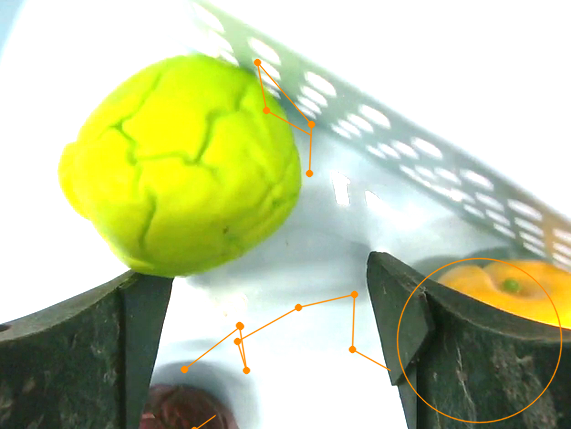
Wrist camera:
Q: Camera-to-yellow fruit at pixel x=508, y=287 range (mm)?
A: 141 millimetres
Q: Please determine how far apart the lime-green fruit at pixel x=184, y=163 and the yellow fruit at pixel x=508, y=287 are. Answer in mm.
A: 131 millimetres
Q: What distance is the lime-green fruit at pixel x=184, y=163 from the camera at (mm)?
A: 91 millimetres
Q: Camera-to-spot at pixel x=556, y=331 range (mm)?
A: 65 millimetres
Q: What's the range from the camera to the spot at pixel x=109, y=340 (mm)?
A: 93 millimetres
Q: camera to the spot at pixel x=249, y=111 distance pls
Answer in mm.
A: 105 millimetres
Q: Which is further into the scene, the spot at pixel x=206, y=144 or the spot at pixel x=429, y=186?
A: The spot at pixel x=429, y=186
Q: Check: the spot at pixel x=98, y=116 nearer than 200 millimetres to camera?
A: Yes
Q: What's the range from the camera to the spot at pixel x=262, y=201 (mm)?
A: 103 millimetres
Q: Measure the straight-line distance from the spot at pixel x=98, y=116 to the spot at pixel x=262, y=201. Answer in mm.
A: 50 millimetres
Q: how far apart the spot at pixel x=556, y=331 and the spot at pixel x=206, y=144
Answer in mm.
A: 86 millimetres
